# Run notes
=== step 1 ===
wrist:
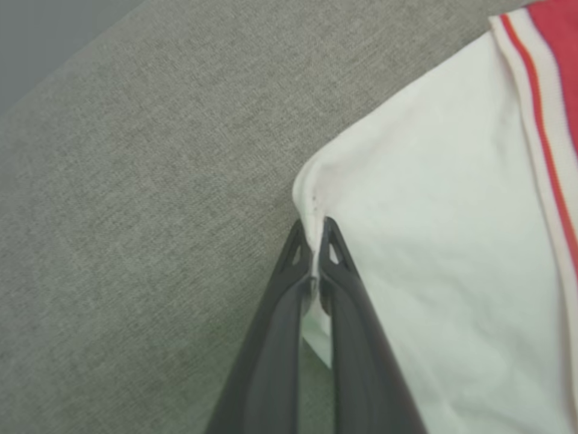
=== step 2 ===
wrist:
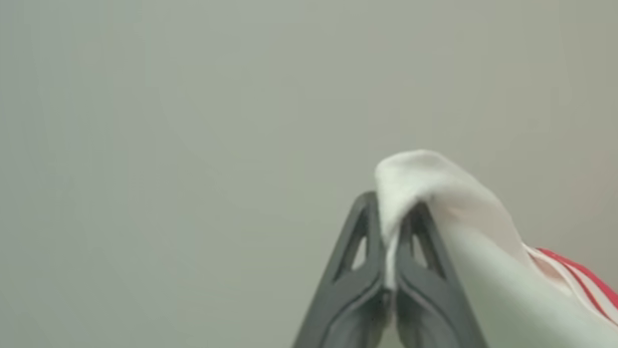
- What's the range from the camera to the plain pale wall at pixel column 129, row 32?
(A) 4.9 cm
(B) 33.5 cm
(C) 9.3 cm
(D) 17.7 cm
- (B)
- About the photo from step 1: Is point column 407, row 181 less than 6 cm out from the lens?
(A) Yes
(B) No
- (B)
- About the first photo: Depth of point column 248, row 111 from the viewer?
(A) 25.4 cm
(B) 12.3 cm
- (B)
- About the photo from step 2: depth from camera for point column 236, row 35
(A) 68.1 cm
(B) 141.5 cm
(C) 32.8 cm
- (C)
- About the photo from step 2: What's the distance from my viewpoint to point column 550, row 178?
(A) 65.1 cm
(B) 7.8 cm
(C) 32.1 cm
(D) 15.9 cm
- (C)
